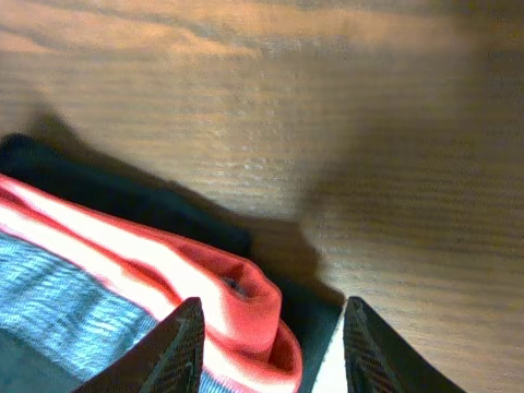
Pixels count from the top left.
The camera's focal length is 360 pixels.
Q: Tell me the along-axis distance from the gripper's tips to the black fabric at (26, 159). Measure in centimeters.
A: ~9.0cm
Q: The black fabric at (26, 159), left or right of the fingertips, and how much? Measure in centimeters.
A: 12.1cm to the left
Q: by how far is the black fabric at (26, 159) above or below the gripper axis in the wrist cam image
Measure in centimeters.
A: 1.6cm up
